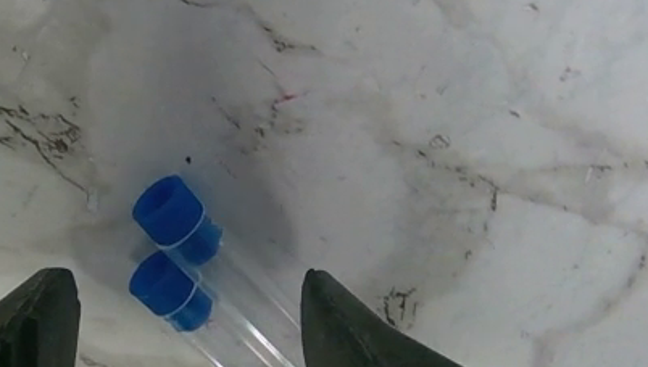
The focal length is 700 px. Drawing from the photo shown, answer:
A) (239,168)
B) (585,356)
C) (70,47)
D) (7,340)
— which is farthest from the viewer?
(585,356)

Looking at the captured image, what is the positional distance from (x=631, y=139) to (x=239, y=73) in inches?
3.22

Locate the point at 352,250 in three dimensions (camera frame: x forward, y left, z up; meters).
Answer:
(0.162, -0.006, -0.015)

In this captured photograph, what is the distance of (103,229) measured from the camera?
0.150 m

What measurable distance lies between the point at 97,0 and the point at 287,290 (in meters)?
0.080

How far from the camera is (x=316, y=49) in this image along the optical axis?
13.3cm

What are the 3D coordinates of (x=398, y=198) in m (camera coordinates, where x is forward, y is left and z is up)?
(0.155, -0.015, -0.003)

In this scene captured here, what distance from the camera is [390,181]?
153 mm

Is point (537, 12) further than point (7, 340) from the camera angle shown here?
Yes

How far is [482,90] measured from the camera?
14.3cm

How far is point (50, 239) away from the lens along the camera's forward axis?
14.9cm

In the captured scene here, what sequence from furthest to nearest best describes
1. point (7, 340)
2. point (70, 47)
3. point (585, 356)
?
1. point (585, 356)
2. point (70, 47)
3. point (7, 340)

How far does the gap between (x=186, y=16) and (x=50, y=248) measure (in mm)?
63

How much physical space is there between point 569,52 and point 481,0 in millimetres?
21

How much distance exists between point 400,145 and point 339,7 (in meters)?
0.033

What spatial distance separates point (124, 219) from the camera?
0.489 feet

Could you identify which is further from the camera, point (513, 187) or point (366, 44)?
point (513, 187)

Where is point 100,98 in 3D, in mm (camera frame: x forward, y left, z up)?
(132, 44, 17)

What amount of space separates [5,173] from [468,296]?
0.111 m

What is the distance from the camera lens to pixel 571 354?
0.191m

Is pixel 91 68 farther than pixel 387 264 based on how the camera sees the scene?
No

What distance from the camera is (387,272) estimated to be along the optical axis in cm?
16.7

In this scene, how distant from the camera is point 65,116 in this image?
133 millimetres
